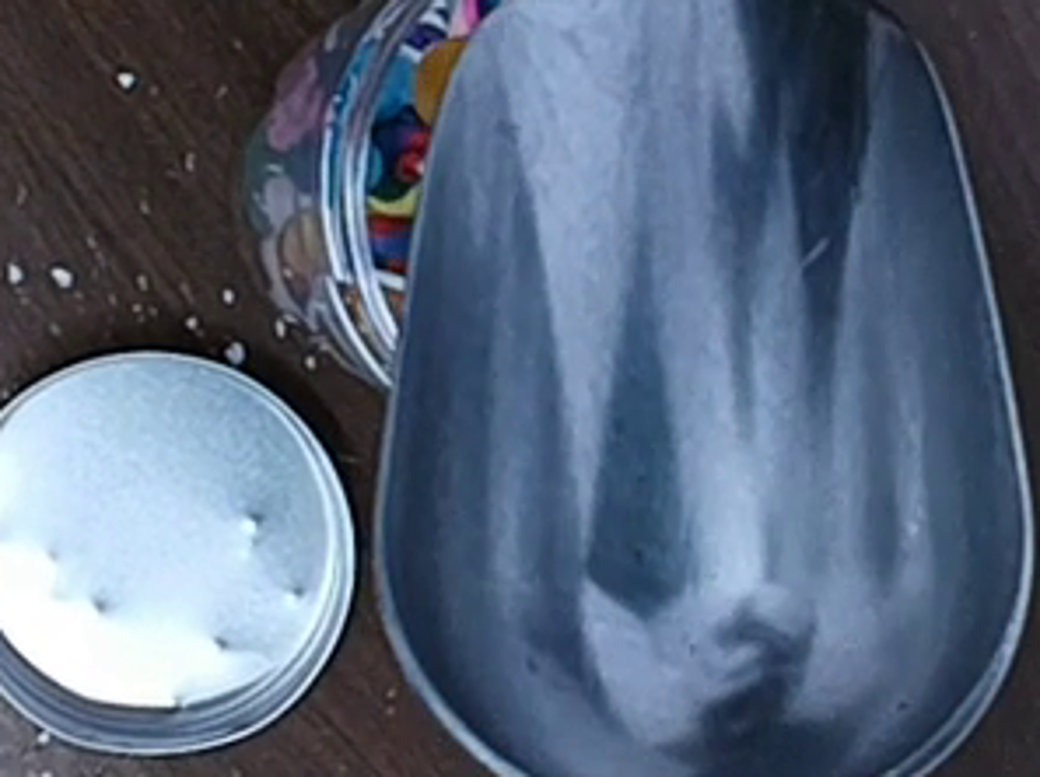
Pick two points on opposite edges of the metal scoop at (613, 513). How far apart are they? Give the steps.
Physical size ≈ 6.1 cm
Edges: (376, 554), (1022, 444)
Size in pixels = √((1022 - 376)² + (554 - 444)²) = 655 px
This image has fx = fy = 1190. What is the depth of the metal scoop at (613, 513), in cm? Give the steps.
Distance = focal length · physical size / size in pixels = 1190 · 6.1 / 655 = 11.1 cm
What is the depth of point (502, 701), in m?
0.092
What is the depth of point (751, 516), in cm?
10.1
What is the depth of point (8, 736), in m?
0.211
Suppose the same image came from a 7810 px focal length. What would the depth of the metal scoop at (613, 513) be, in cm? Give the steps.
Distance = focal length · physical size / size in pixels = 7810 · 6.1 / 655 = 72.7 cm
